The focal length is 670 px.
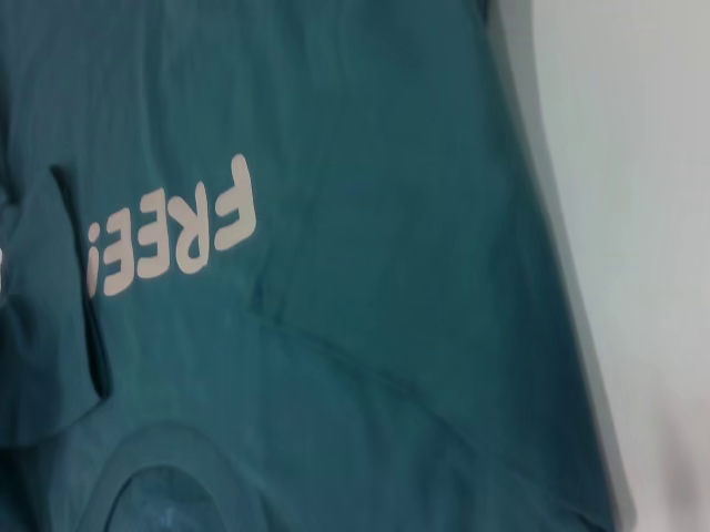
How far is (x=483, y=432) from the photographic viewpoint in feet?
0.802

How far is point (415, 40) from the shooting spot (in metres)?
0.288

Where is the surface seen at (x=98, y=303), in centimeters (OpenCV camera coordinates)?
(-17.3, 2.3, 44.4)

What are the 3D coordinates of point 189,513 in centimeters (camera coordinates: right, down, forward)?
(-9.1, 12.9, 35.6)

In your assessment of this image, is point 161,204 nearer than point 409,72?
No

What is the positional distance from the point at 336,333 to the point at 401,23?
0.139 metres

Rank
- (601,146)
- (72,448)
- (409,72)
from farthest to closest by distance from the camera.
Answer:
(72,448) → (409,72) → (601,146)

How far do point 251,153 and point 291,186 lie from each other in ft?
0.129

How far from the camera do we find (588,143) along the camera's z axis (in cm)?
23.4

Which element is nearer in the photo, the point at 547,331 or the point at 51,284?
the point at 547,331

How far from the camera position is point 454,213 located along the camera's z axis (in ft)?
0.861

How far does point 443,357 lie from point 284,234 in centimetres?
11.3

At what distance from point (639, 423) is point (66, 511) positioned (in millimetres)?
380

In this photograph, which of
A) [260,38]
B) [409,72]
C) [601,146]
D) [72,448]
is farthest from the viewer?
[72,448]

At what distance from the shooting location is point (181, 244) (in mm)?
389

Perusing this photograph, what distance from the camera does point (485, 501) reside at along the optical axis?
0.242 metres

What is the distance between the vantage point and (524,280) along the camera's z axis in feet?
0.784

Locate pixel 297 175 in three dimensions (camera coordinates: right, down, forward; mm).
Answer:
(-31, -46, 329)

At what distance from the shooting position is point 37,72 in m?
0.548

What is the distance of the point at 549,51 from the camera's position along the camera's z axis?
0.249m

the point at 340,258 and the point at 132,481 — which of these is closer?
the point at 340,258

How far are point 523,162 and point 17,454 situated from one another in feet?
1.429

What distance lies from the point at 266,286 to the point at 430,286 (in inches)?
4.00
